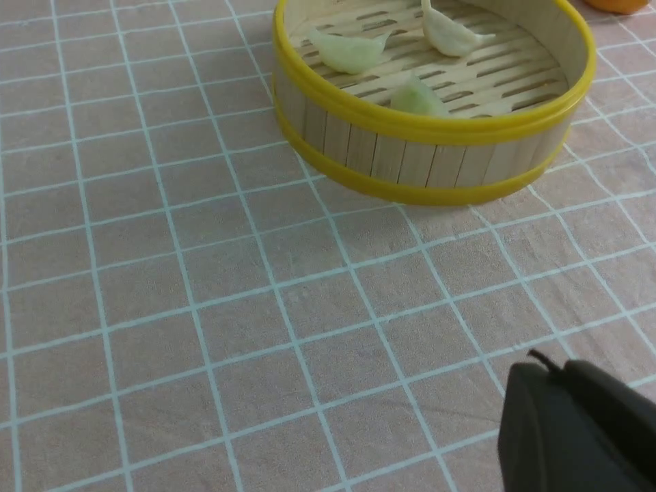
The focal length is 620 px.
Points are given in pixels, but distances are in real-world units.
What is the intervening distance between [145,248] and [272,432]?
0.138 metres

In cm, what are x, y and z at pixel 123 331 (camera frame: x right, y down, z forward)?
(-11.1, 4.6, 33.1)

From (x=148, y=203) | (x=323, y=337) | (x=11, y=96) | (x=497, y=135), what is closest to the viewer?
(x=323, y=337)

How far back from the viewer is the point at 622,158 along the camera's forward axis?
449 millimetres

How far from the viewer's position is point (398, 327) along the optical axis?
1.134ft

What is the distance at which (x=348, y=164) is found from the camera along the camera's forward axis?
39.7 cm

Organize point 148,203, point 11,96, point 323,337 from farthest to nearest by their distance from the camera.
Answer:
1. point 11,96
2. point 148,203
3. point 323,337

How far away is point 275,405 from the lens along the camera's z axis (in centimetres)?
31.2

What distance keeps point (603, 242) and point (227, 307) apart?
24.0cm

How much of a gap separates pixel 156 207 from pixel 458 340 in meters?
0.201

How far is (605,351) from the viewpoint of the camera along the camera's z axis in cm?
34.7

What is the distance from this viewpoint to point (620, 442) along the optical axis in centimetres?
9.2

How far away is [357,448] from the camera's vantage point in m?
0.301

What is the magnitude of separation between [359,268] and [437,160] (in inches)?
3.19

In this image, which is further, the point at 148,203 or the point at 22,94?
the point at 22,94

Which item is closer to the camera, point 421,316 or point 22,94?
point 421,316

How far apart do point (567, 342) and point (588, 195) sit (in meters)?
0.123

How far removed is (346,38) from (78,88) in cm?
20.0

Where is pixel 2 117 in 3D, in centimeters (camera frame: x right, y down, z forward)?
(-22.7, -9.0, 42.8)

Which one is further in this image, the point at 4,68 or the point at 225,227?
the point at 4,68

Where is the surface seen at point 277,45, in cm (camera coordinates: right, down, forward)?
(-3.2, -12.9, 39.8)

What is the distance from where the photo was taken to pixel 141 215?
0.383 metres

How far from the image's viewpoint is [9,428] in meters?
0.294
